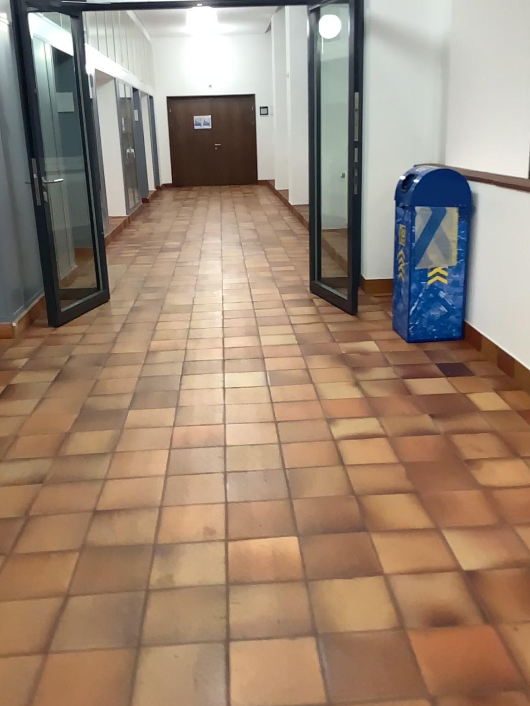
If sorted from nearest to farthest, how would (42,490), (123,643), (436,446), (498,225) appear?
(123,643) < (42,490) < (436,446) < (498,225)

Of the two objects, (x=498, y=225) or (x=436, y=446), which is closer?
(x=436, y=446)

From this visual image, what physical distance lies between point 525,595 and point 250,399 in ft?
6.11

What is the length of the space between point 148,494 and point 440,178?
272 centimetres

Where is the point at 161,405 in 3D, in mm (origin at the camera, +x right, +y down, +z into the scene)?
(-532, 271, 3713)

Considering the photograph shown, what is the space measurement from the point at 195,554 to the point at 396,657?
2.53 feet

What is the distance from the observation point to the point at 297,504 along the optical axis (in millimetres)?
2732

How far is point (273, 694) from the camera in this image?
1832 millimetres

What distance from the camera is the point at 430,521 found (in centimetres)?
260

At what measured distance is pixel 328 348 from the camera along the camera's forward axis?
4.55 metres

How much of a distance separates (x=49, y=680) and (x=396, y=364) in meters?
2.79

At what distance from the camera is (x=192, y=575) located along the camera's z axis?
2.32 m

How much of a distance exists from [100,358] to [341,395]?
5.21ft

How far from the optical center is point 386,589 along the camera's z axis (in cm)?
223

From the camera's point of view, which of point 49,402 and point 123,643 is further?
point 49,402

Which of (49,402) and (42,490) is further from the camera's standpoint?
(49,402)

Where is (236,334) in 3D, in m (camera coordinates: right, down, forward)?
(-0.19, -0.12, 4.82)

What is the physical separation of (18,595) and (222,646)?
0.70 meters

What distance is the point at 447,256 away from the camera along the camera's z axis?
4.45 meters

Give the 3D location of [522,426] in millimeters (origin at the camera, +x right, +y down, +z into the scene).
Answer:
(1191, 339, 3356)

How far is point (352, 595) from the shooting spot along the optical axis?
7.21 ft

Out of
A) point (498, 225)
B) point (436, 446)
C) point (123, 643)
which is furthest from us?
point (498, 225)

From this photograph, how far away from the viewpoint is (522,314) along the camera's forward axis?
12.6 feet
